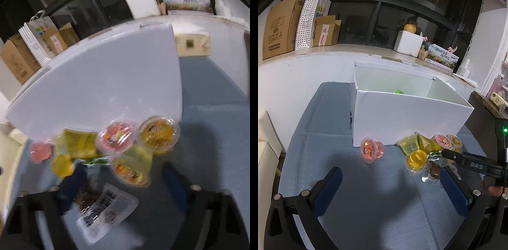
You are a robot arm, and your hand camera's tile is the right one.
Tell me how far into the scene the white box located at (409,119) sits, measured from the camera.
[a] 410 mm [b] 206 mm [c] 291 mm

[b] 206 mm

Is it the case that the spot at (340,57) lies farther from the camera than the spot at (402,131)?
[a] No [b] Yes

[b] Yes

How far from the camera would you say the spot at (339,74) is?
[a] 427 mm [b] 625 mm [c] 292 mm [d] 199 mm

[a] 427 mm

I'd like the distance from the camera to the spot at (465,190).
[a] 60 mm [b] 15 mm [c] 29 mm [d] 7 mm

[a] 60 mm

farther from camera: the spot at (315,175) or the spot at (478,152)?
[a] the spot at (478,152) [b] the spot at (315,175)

[a] the spot at (478,152)

